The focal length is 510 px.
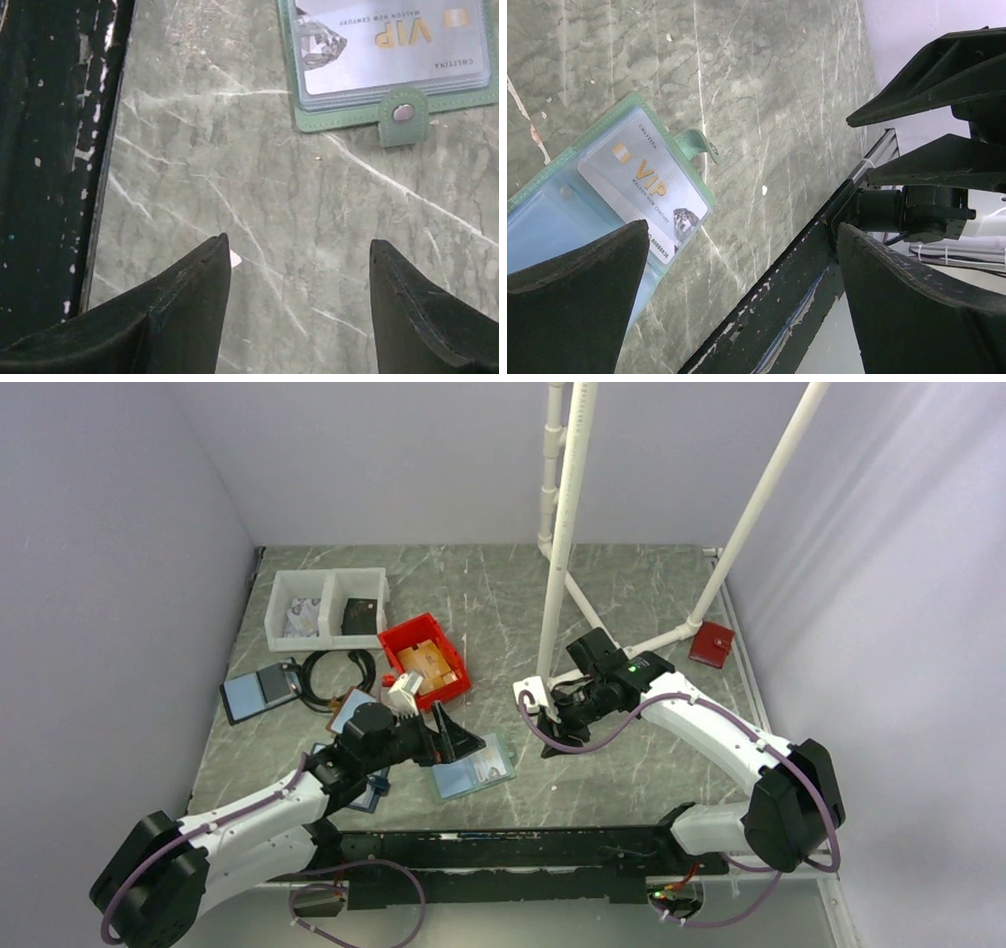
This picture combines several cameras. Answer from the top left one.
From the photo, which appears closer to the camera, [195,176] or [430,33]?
[430,33]

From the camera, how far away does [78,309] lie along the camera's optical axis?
0.288 m

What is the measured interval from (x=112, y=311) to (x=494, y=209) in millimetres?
212

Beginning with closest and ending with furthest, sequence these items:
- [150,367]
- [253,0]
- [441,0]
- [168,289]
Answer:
[150,367] → [168,289] → [441,0] → [253,0]

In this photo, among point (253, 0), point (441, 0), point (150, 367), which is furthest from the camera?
point (253, 0)

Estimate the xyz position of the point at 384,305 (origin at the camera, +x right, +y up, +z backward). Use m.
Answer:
(0.030, -0.026, -0.108)

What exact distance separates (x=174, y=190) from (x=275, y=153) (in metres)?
0.056

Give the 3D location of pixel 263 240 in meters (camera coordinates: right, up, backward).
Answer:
(0.008, -0.027, -0.267)

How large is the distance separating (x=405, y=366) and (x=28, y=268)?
25.0 cm

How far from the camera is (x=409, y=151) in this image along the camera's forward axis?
25.2 centimetres

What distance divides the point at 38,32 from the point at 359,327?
227 millimetres

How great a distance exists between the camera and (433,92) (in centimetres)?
23.9

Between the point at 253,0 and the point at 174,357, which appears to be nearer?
the point at 174,357

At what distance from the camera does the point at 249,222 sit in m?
0.268

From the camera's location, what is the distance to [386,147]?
10.00 inches

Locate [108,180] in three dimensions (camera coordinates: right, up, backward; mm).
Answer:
(-72, 4, -280)

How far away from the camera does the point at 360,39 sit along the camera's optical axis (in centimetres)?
24.1

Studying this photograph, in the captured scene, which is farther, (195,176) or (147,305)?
(195,176)

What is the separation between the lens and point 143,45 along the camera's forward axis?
273mm

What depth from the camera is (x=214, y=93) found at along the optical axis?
268 millimetres

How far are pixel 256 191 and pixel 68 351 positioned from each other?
7.74 inches

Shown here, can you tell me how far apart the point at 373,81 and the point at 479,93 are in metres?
0.054

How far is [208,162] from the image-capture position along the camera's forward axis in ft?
0.887
